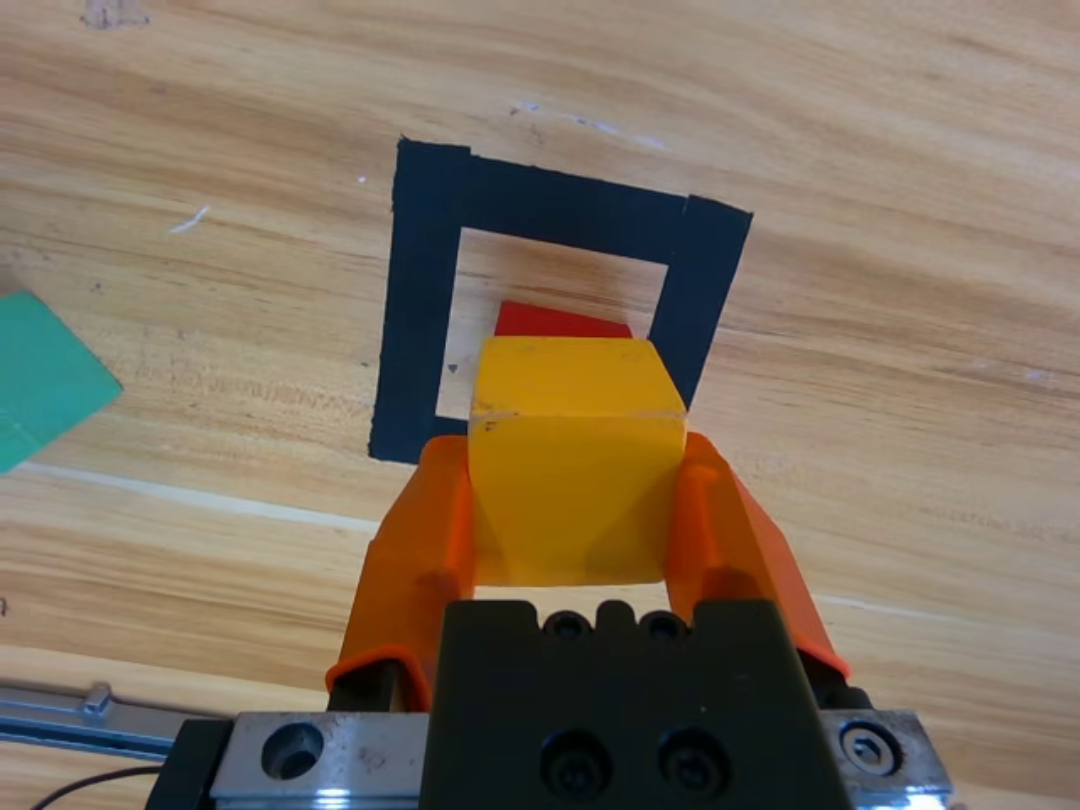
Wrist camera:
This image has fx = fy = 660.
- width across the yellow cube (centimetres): 4.0
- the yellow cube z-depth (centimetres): 12.0
